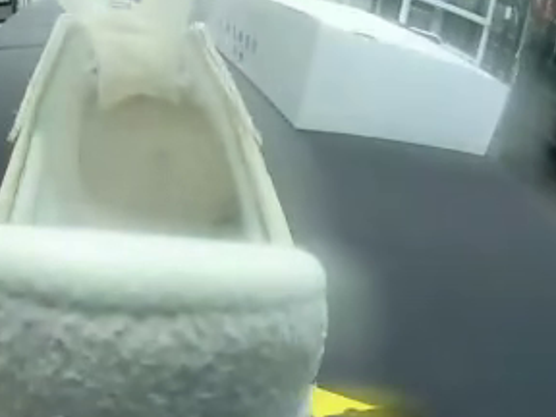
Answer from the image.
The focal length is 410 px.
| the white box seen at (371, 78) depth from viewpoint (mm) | 366 |
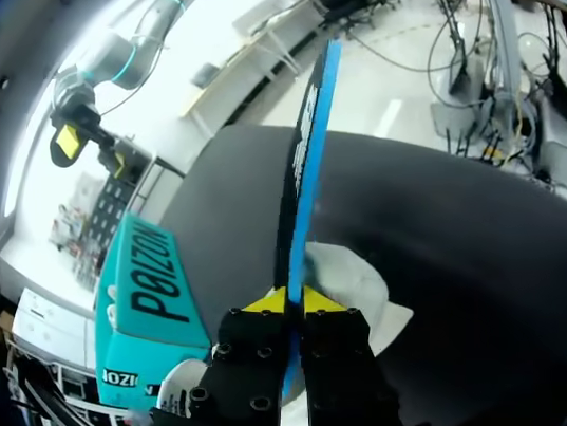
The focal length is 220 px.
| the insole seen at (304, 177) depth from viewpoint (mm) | 90 |
